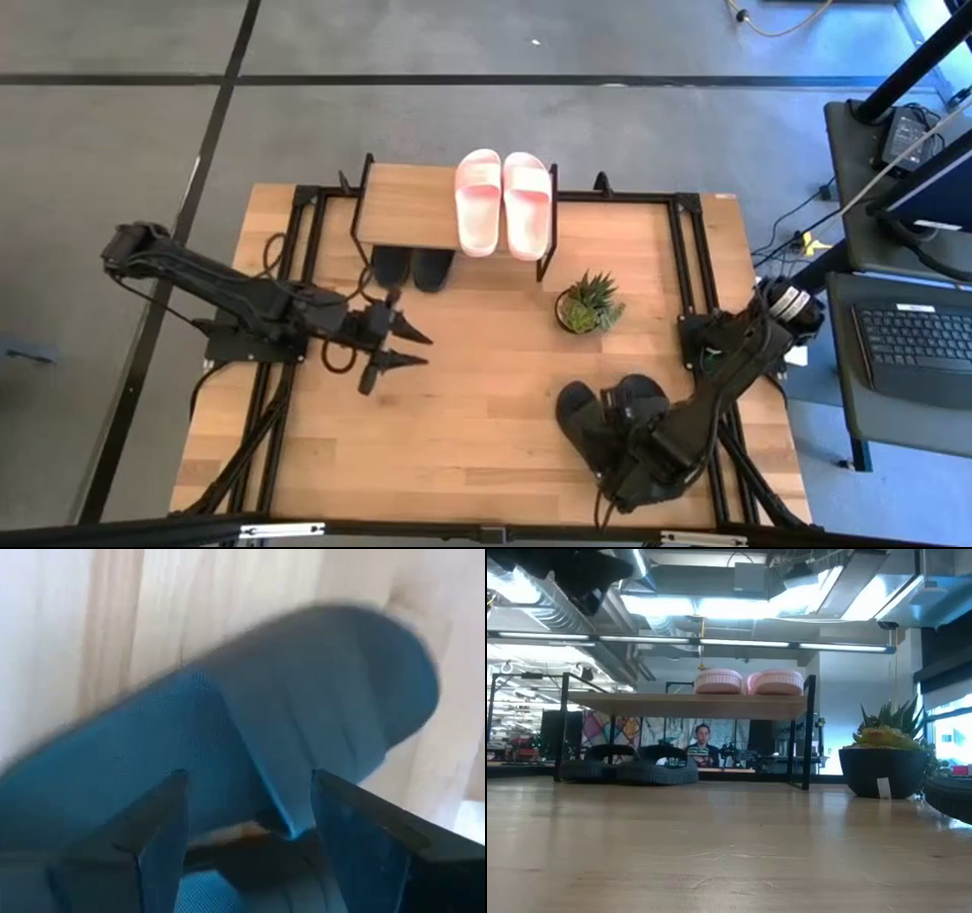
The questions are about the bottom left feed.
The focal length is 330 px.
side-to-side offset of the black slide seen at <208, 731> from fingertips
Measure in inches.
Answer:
Left 0.8 in
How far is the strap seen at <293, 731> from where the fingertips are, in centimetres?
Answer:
3.6 cm
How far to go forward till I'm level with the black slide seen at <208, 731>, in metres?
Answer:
0.053 m
